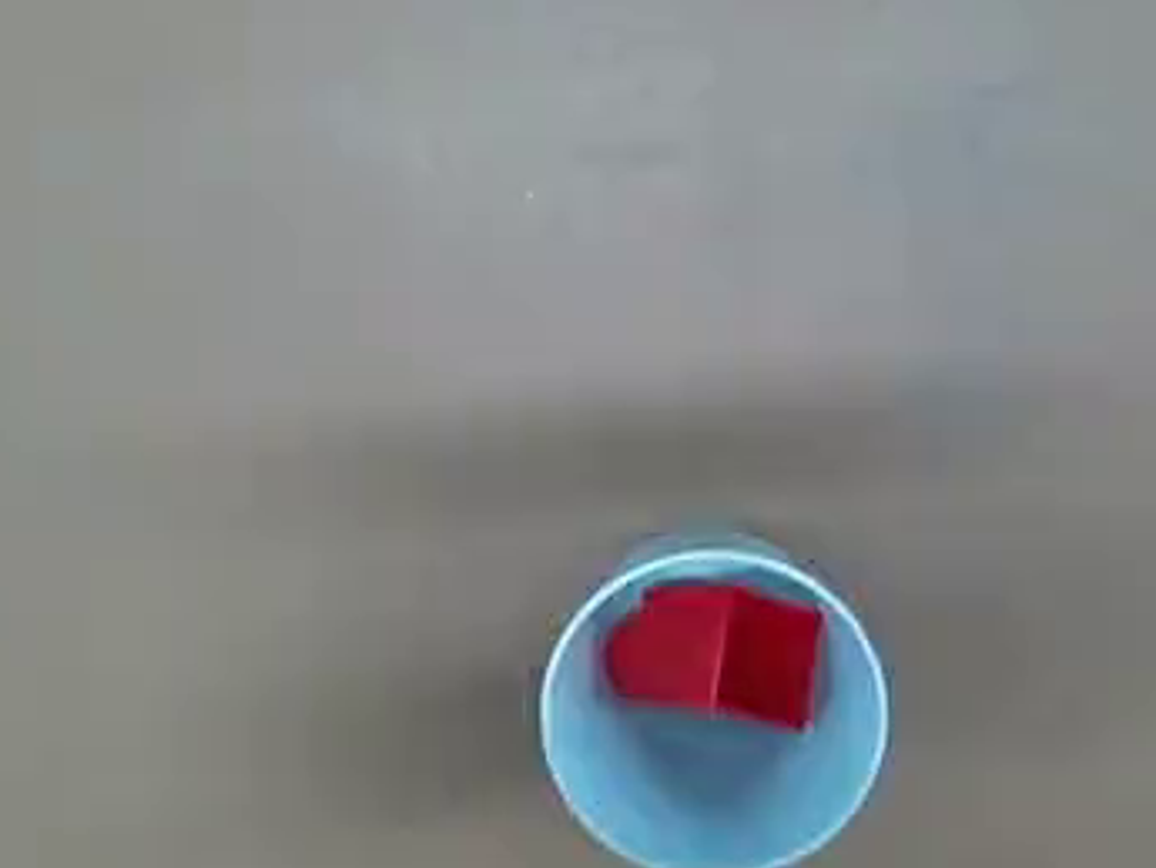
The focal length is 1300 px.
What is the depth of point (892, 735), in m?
0.371
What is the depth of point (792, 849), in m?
0.294
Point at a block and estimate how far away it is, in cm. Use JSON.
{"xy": [715, 655], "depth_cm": 31.0}
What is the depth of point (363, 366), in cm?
35.3
